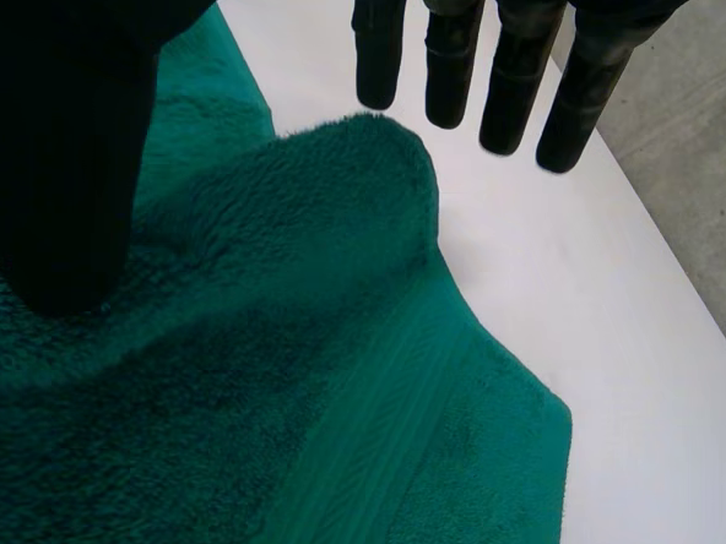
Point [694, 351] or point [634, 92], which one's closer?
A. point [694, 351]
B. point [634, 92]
A

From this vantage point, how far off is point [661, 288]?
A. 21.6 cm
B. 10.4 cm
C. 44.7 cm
C

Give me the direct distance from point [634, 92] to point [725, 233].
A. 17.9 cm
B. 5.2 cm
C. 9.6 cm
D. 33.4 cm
A

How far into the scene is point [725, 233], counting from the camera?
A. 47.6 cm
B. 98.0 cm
A

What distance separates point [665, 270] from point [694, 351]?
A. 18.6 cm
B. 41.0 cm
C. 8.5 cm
C

